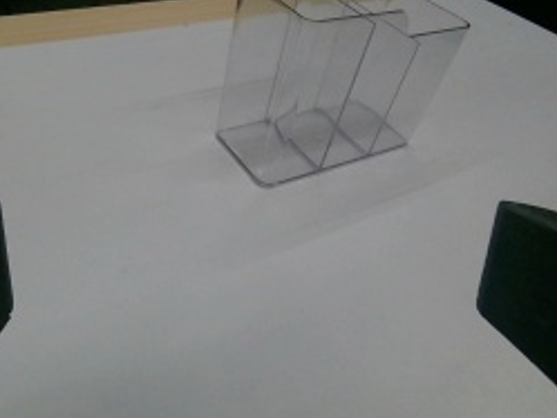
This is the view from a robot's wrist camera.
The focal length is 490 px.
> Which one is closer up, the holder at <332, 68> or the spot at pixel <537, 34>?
Of the spot at pixel <537, 34> and the holder at <332, 68>, the one nearer the lens is the holder at <332, 68>.
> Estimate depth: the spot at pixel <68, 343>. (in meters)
The spot at pixel <68, 343> appears at a camera distance of 0.191 meters.
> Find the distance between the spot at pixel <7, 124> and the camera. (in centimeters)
The spot at pixel <7, 124> has a depth from the camera of 27.8 centimeters.
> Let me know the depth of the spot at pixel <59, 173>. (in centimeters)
Relative to the camera, the spot at pixel <59, 173> sits at a depth of 25.9 centimeters.
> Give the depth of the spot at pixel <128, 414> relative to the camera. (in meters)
The distance from the camera to the spot at pixel <128, 414> is 0.176 meters.
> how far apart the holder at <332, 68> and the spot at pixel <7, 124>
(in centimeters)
Straight-line distance, the holder at <332, 68> to the spot at pixel <7, 124>: 19.5 centimeters.
